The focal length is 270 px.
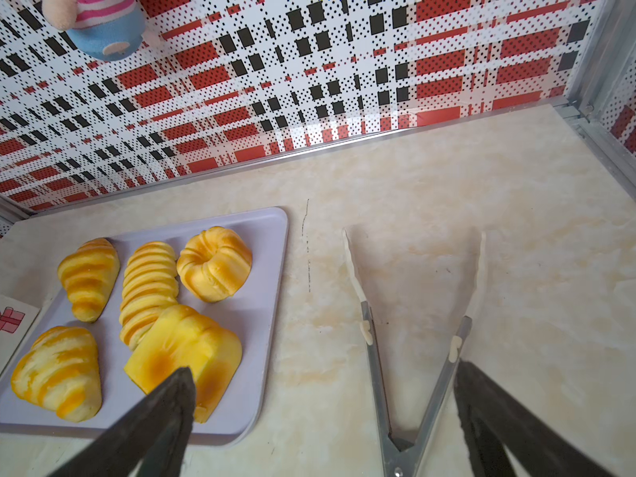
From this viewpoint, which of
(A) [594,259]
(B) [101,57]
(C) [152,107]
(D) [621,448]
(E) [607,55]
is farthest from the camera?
(C) [152,107]

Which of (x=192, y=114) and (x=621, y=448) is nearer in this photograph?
(x=621, y=448)

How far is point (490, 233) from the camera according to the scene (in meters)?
0.294

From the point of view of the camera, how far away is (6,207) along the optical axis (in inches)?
26.11

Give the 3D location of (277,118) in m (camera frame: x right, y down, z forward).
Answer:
(-0.075, -0.210, 0.499)

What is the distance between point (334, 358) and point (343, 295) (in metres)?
0.064

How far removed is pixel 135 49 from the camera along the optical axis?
0.342 meters

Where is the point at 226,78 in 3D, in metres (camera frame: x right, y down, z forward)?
(-0.152, -0.250, 0.446)

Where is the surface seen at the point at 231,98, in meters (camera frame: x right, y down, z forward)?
(-0.152, -0.231, 0.472)

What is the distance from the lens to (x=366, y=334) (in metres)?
0.258

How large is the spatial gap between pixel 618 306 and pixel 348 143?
1.288ft

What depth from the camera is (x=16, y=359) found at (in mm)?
387

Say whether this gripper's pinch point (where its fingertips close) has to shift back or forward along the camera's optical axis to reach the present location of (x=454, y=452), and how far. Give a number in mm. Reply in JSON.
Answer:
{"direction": "forward", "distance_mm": 109}

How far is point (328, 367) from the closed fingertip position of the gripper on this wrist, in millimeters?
182

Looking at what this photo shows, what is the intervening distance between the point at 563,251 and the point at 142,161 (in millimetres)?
727

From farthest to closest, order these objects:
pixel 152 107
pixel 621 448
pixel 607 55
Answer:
pixel 152 107, pixel 607 55, pixel 621 448

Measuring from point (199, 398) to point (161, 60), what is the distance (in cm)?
46.0

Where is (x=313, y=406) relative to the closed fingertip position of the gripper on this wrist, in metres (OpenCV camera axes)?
(-0.006, 0.095, 0.153)

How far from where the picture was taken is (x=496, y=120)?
39.3 cm

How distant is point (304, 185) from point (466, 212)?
0.236m

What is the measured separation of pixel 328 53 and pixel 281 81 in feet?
0.290

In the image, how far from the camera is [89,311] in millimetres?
384

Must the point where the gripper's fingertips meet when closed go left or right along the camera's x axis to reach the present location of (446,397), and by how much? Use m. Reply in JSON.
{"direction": "right", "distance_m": 0.106}

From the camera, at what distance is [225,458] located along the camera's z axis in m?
0.246

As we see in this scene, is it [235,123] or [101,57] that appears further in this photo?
[235,123]

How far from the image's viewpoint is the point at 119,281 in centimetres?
42.3

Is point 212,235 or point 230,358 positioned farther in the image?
point 212,235
